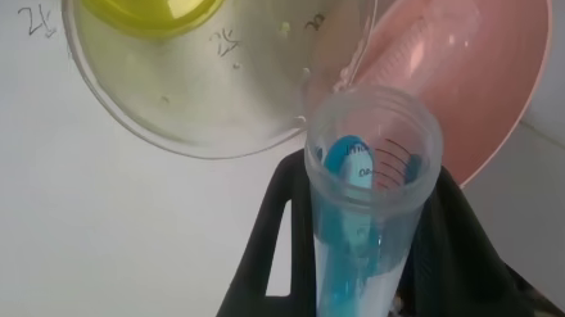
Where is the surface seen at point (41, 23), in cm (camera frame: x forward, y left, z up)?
(18.4, 9.7, 5.5)

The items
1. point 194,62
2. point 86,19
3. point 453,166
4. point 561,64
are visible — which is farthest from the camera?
point 561,64

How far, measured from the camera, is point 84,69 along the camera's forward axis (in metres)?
0.200

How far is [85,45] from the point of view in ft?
0.639

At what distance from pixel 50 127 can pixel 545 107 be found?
377 millimetres

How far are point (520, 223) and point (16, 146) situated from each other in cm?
47.5

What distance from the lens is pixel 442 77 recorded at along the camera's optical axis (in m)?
0.271

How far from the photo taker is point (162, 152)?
0.791 ft

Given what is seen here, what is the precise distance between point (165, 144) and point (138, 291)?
0.115 meters

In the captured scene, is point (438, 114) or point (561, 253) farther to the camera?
point (561, 253)

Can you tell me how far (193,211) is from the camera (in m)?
0.273

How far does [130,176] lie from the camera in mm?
239

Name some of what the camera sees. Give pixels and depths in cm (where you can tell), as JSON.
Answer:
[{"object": "tube", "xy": [360, 245], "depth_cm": 10.7}, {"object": "beaker", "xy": [220, 39]}]

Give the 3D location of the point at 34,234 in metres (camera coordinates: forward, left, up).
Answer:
(0.231, 0.130, -0.041)

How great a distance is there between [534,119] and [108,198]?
371mm

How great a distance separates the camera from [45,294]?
25.5cm

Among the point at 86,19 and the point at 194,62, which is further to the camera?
the point at 194,62

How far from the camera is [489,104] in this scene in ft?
0.863
